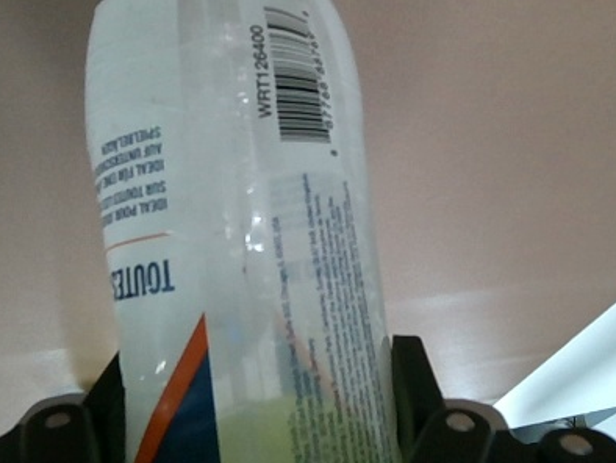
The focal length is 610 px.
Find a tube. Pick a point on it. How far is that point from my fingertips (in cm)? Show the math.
Where the fingertips would meet: at (274, 384), depth ≈ 16.4 cm
Tube: at (230, 227), depth ≈ 11.3 cm
Forward = object depth - fingertip depth = 11.3 - 16.4 = -5.1 cm
Right of the fingertips ≈ -0.5 cm
Down from the fingertips ≈ -4.9 cm
Straight-line distance = √(forward² + right² + down²) = √((-5.1)² + (-0.5)² + (-4.9)²) = 7.1 cm
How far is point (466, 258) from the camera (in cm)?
46.3
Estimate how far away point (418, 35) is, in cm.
26.2
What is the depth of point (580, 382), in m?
0.977
